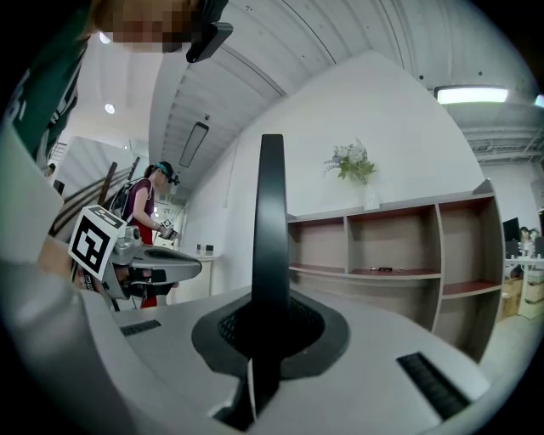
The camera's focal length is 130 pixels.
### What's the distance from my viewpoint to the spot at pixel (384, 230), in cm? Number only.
41.8

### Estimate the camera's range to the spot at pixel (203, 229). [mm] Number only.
2065

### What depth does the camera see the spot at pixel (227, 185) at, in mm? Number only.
1687

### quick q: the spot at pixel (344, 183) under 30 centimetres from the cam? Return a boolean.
False

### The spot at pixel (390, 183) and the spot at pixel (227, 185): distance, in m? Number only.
1.722

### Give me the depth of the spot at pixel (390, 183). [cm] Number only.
43.6

